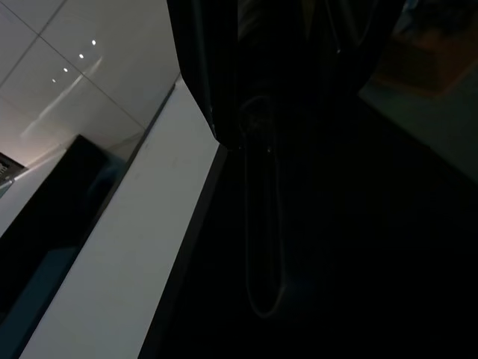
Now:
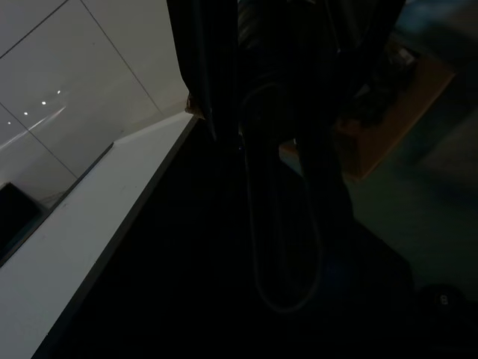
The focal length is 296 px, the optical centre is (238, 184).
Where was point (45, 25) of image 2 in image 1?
out of view
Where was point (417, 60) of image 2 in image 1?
out of view
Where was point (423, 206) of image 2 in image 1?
out of view
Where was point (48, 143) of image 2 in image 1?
[108, 90]
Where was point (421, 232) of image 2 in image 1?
out of view
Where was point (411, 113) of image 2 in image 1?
out of view
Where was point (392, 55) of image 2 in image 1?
out of view
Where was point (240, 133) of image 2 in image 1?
on the gripper
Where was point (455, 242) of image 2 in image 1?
out of view
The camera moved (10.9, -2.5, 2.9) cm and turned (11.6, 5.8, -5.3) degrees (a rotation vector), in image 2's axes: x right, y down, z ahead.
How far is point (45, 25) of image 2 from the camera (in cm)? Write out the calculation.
Same point in image 1: out of view, so can't triangulate
Depth ≈ 73.7 cm
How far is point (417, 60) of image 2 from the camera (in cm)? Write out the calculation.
Same point in image 1: out of view, so can't triangulate
Depth ≈ 57.0 cm
